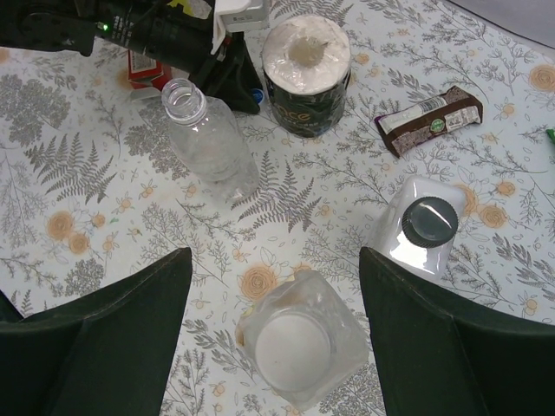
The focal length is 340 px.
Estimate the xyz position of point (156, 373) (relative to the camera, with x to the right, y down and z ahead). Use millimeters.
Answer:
(-38, 51, 107)

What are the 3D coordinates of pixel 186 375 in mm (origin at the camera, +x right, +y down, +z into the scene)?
(-107, 193, 399)

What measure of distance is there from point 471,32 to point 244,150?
0.371 m

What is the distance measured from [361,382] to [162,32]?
1.396ft

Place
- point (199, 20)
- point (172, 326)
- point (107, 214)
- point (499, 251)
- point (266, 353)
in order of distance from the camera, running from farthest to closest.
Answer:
1. point (107, 214)
2. point (499, 251)
3. point (199, 20)
4. point (266, 353)
5. point (172, 326)

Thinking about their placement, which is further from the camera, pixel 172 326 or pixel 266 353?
pixel 266 353

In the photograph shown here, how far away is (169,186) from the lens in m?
0.460

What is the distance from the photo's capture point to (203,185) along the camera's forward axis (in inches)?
17.89

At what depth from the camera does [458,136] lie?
16.89 inches

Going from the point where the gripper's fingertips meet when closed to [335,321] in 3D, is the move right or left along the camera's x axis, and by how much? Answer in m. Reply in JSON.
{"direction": "right", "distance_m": 0.038}

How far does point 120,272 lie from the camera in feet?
1.441

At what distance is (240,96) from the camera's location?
39.5cm

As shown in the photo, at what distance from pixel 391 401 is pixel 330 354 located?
77 mm

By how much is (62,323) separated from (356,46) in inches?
20.04

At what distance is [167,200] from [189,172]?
0.047 metres

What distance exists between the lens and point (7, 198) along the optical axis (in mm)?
486

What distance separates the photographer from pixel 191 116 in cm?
25.9

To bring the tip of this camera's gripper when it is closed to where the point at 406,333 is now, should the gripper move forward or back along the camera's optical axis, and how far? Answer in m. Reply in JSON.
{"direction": "back", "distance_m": 0.055}

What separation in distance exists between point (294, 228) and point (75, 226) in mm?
299

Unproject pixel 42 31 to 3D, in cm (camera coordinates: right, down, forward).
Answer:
(-20.9, -16.0, 29.9)

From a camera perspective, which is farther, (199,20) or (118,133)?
(118,133)

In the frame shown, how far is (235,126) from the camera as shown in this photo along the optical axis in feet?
0.999

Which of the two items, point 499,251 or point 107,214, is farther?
point 107,214

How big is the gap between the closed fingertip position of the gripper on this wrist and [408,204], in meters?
0.145

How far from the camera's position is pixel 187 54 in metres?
0.355

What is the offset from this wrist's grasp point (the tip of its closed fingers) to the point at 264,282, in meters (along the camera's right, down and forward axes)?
(-0.015, 0.067, 0.265)

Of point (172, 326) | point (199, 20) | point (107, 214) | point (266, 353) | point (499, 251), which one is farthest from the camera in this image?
point (107, 214)
